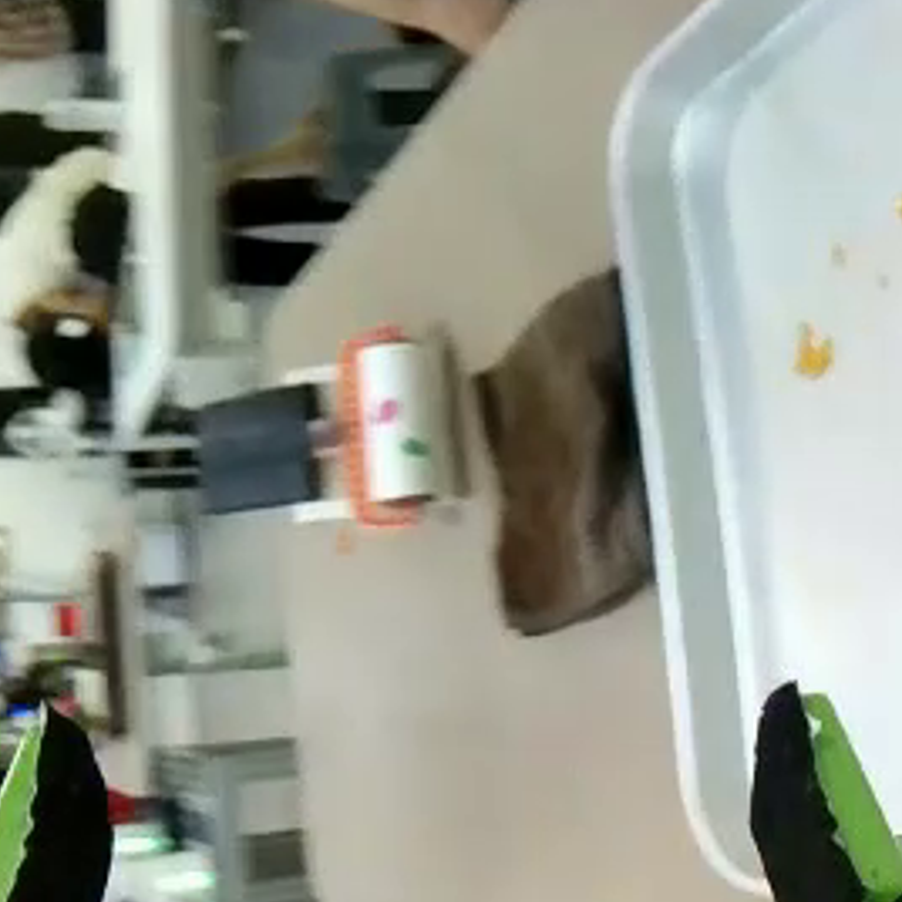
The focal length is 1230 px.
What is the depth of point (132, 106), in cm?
224.6
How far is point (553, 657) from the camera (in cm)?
67.5
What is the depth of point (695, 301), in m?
0.532
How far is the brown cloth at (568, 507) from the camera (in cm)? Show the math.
Actual size ≈ 16.2 cm
Edge pixels: (543, 312), (582, 616)
Size in pixels = √((582 − 543)² + (616 − 312)²) = 306 px
Distance = focal length × actual size ÷ size in pixels = 1230 × 16.2 ÷ 306 = 65.1 cm
